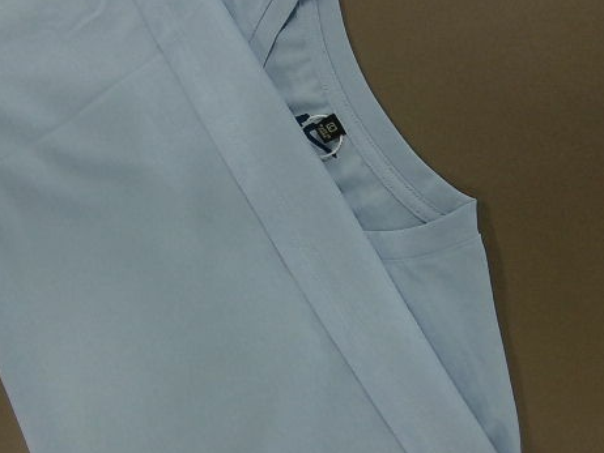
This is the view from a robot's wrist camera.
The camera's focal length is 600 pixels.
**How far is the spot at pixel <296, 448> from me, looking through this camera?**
From where the picture was taken, the spot at pixel <296, 448> is about 353 millimetres away.

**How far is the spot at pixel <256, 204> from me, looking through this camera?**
From where the picture was taken, the spot at pixel <256, 204> is about 369 millimetres away.

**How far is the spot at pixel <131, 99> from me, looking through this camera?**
From where the picture was taken, the spot at pixel <131, 99> is about 405 millimetres away.

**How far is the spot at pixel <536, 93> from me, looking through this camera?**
From where the picture was taken, the spot at pixel <536, 93> is about 319 millimetres away.

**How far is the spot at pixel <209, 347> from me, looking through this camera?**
From where the picture was taken, the spot at pixel <209, 347> is about 378 millimetres away.

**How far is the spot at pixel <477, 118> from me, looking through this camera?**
From where the picture was taken, the spot at pixel <477, 118> is about 330 millimetres away.

